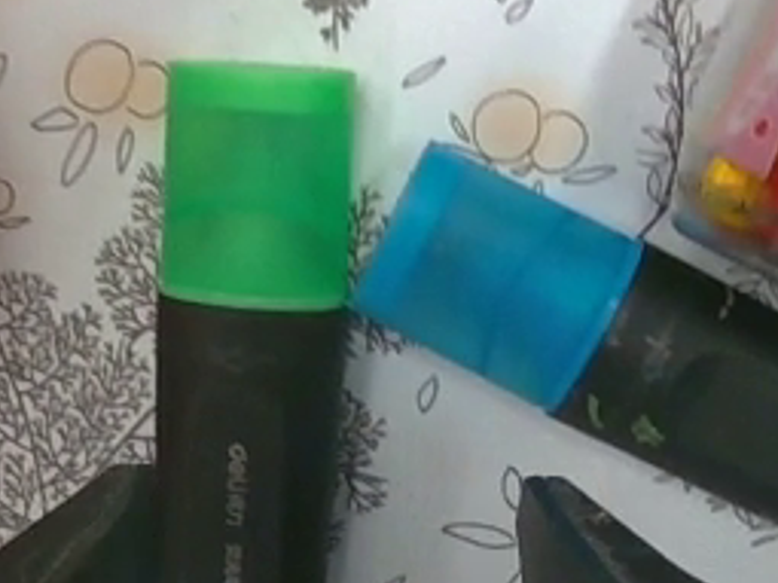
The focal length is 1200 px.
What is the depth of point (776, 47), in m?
0.132
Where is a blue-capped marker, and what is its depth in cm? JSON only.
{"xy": [626, 343], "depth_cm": 15.9}
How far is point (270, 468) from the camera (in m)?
0.170
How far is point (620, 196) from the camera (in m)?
0.171
